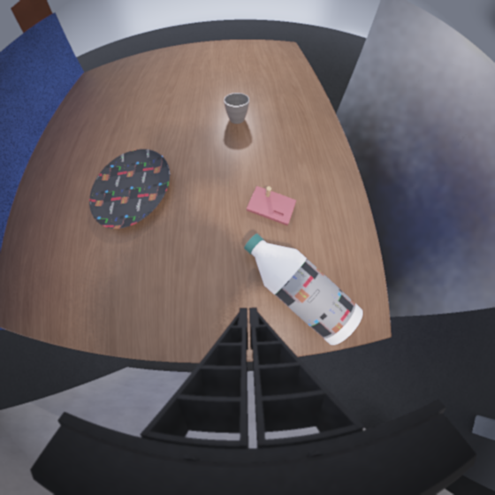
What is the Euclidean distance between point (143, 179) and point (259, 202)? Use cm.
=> 23.4 cm.
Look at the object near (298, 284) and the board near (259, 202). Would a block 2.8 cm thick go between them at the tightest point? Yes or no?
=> Yes.
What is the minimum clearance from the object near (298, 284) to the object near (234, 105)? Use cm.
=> 27.1 cm.
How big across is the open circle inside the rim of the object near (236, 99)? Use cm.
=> 5.0 cm.
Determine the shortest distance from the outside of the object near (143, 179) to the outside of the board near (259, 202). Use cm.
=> 14.9 cm.
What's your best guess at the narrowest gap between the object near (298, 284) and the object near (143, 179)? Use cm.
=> 17.5 cm.
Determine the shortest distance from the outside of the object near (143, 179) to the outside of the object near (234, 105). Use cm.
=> 16.5 cm.
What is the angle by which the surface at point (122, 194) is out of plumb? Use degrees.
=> 90°.
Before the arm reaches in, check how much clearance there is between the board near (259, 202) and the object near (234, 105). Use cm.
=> 17.3 cm.
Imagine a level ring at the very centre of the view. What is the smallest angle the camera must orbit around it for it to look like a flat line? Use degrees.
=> 73°.
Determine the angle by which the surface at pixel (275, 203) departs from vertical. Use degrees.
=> 90°.
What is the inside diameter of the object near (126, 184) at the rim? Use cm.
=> 18.1 cm.
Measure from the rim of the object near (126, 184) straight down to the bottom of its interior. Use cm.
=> 1.1 cm.
